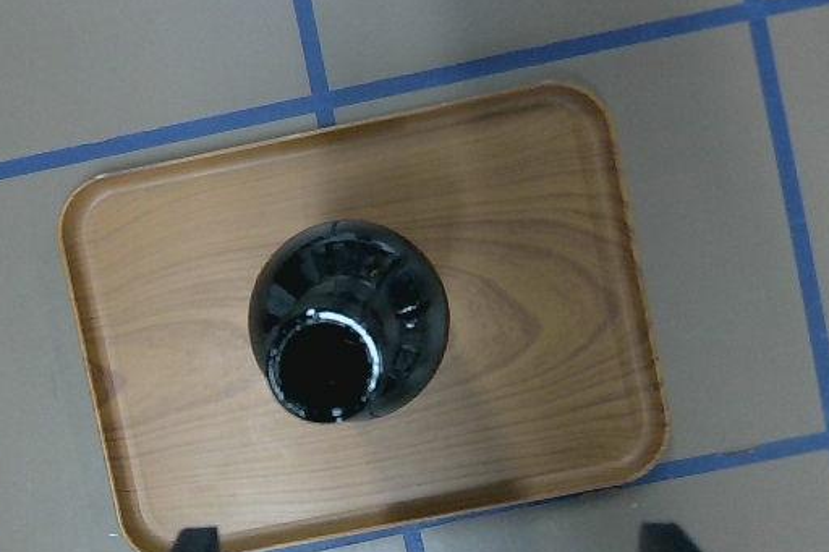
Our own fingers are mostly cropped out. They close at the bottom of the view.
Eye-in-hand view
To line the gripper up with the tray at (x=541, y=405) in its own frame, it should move 8.5 centimetres to the right and 4.1 centimetres down.
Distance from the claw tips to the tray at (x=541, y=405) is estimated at 27.5 centimetres.
